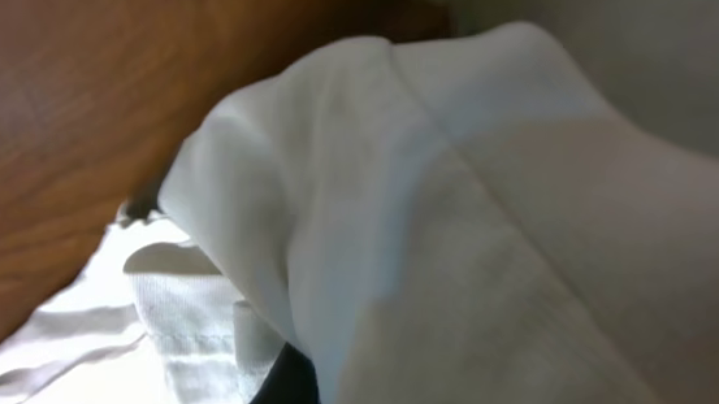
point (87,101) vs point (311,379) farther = point (87,101)
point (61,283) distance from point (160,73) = 16.6 cm
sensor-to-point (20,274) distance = 29.3 cm
